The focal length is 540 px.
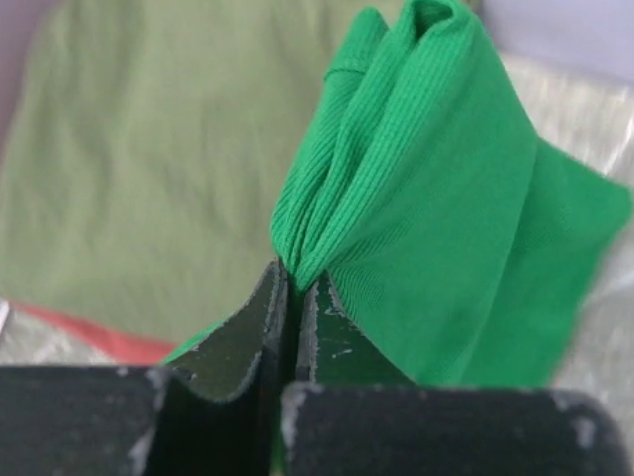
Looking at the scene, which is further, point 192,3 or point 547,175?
point 192,3

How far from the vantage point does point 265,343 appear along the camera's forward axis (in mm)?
92

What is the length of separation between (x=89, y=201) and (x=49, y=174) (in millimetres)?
34

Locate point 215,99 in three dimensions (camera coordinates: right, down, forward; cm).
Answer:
(-5.4, -7.4, 28.9)

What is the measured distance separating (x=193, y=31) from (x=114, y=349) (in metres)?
0.191

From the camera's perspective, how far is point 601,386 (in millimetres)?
275

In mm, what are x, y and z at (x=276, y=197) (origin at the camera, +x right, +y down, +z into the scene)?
(-20, -21, 274)

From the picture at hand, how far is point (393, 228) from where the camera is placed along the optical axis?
5.64 inches

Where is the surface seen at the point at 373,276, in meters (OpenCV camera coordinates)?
(0.015, 0.010, 0.147)

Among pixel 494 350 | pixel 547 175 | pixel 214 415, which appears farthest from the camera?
pixel 494 350

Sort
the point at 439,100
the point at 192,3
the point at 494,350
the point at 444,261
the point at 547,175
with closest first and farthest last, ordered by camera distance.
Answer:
the point at 439,100 < the point at 444,261 < the point at 547,175 < the point at 494,350 < the point at 192,3

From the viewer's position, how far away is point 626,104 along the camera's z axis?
0.283 metres

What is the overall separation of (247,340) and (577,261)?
0.221 meters

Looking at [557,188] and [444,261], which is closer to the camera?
[444,261]

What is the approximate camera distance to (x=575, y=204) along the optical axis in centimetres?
24.4

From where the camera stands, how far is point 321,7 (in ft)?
0.908

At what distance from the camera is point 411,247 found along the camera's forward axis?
153 mm

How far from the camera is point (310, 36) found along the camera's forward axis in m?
0.277

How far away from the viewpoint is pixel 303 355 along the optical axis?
9.0 centimetres

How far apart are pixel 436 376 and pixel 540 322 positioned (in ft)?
0.340

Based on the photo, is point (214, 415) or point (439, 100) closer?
point (214, 415)

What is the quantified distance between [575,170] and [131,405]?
257mm

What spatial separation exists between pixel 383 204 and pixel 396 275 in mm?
28
